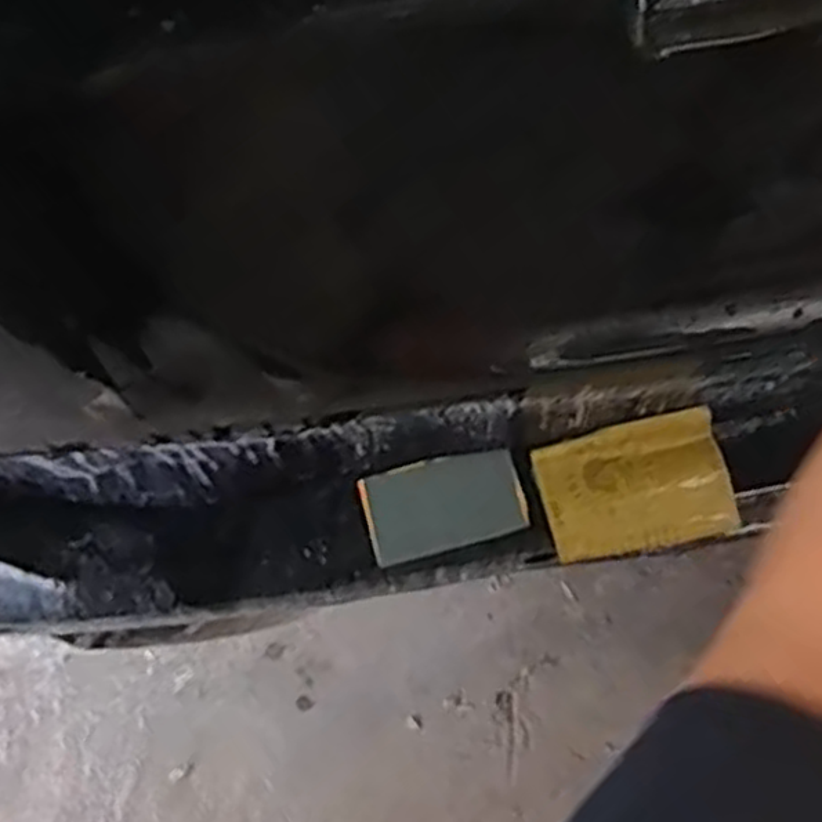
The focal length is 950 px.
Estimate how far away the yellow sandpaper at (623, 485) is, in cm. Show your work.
Endpoints: (544, 512), (726, 466)
Physical size ≈ 14.5 cm
Size in pixels = √((726 − 544)² + (512 − 466)²) = 188 px
Depth = focal length × physical size / size in pixels = 950 × 14.5 / 188 = 73.3 cm
